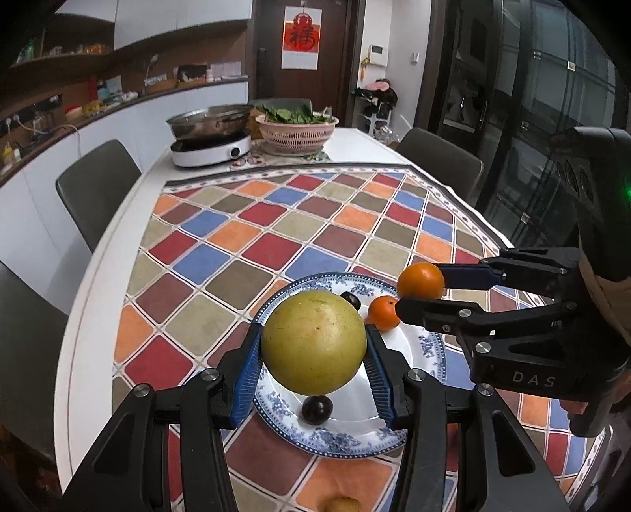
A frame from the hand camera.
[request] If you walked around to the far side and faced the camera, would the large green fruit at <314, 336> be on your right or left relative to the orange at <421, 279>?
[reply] right
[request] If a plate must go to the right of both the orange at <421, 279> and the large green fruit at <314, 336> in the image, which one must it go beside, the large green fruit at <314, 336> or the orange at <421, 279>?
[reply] the orange
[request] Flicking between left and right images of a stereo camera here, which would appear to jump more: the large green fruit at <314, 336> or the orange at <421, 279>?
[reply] the large green fruit
